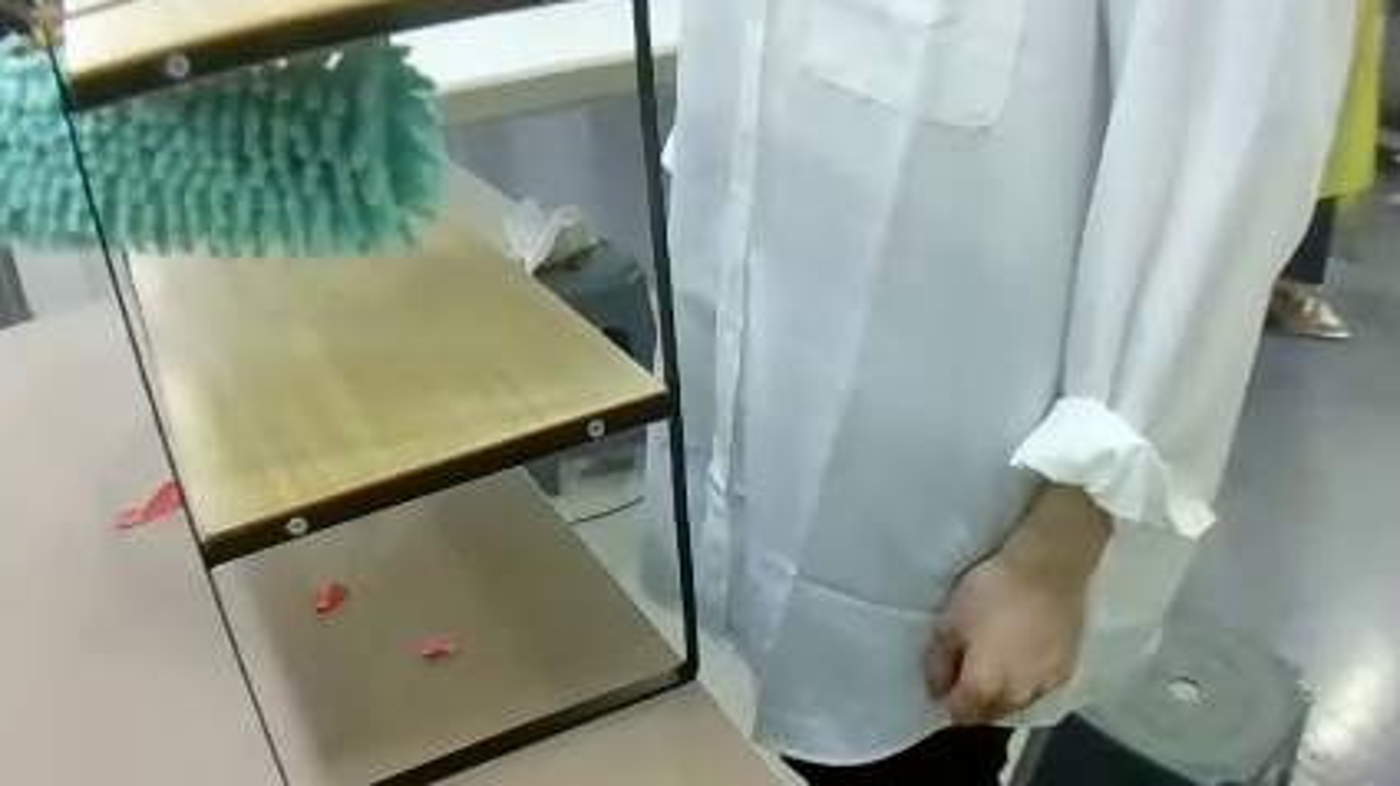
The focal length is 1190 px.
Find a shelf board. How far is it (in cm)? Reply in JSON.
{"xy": [331, 388], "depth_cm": 52.7}
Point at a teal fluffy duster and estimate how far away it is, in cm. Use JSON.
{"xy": [312, 156], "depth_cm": 50.1}
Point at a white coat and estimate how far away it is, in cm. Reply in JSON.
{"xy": [1021, 18], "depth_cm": 50.3}
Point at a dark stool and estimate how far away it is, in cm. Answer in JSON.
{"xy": [1190, 751], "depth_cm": 108.1}
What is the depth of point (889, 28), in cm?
54.2
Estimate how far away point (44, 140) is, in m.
0.499
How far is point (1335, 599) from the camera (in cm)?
177.6
